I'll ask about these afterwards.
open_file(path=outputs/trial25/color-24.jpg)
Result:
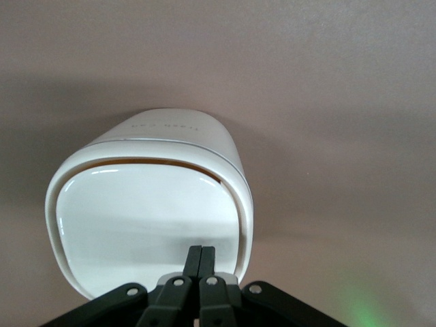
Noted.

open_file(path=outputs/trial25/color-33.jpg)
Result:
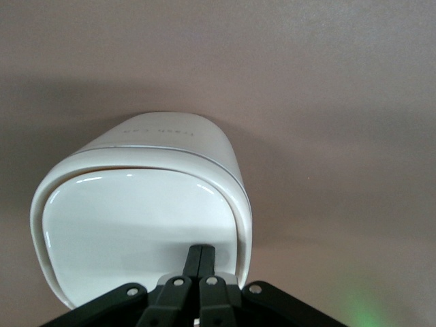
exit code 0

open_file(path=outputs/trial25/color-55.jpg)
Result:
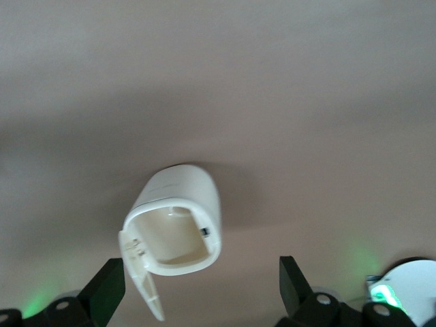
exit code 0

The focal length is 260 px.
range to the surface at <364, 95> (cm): 41
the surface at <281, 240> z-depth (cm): 54
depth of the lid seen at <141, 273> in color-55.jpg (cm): 41
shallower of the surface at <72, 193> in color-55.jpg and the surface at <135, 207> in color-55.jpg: surface at <135, 207> in color-55.jpg
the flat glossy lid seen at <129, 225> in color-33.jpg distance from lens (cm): 14
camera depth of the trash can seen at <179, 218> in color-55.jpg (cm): 43
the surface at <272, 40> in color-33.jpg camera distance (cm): 23
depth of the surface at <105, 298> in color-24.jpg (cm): 10
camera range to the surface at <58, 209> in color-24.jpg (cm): 15
